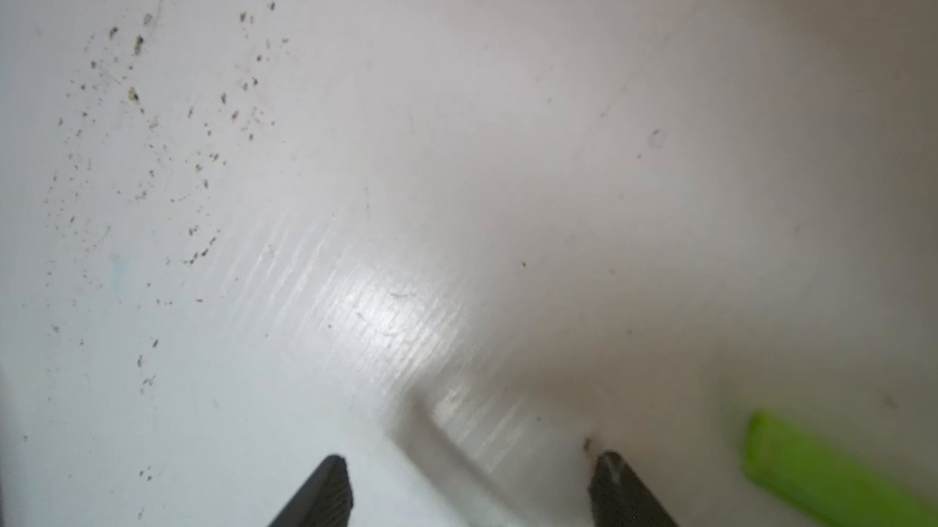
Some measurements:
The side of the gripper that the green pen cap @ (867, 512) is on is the right.
